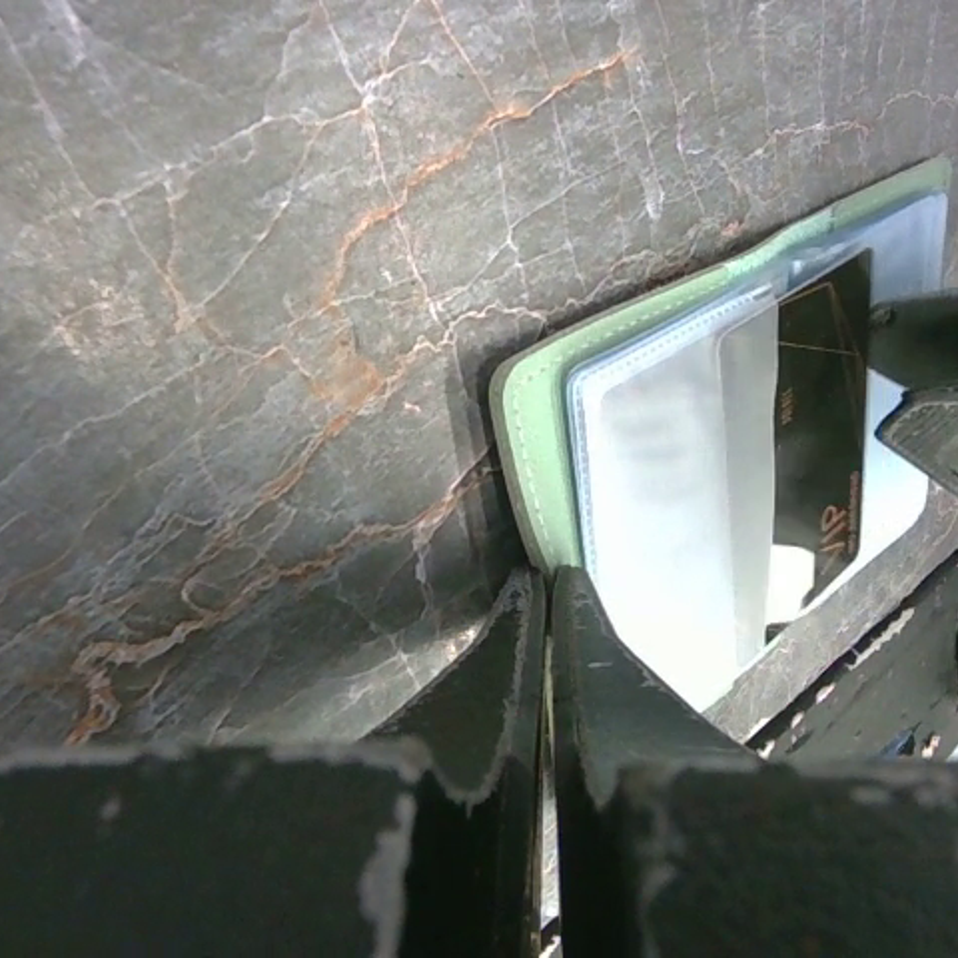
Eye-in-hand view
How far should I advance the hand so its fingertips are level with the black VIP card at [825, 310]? 65 mm
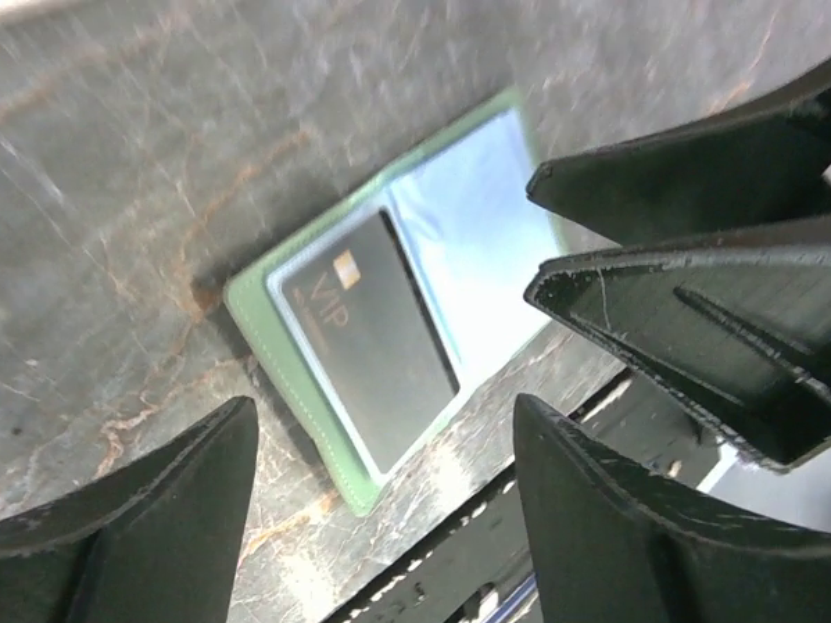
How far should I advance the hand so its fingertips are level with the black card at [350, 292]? 67 mm
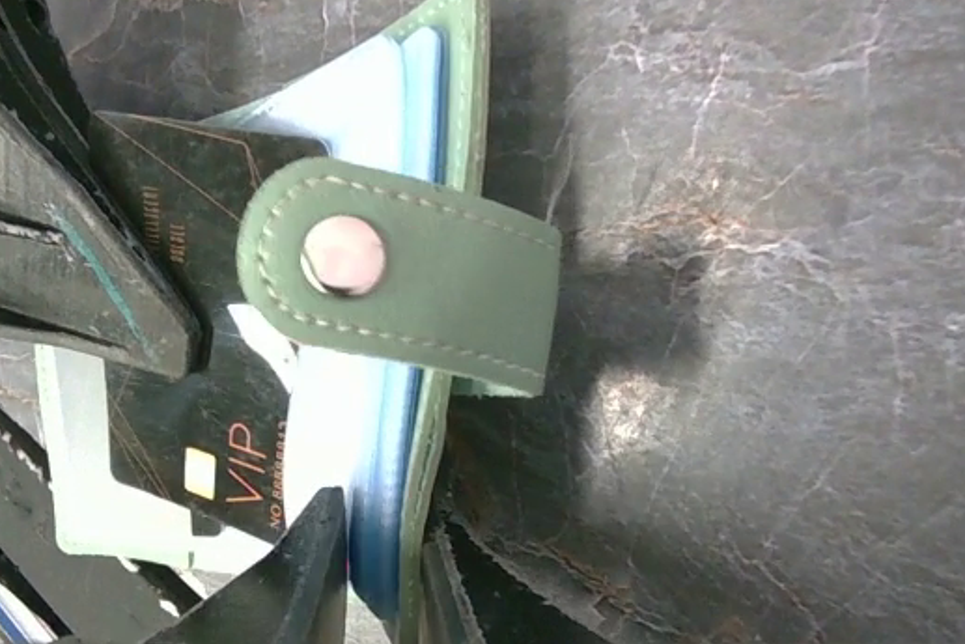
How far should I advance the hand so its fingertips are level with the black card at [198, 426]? 29 mm
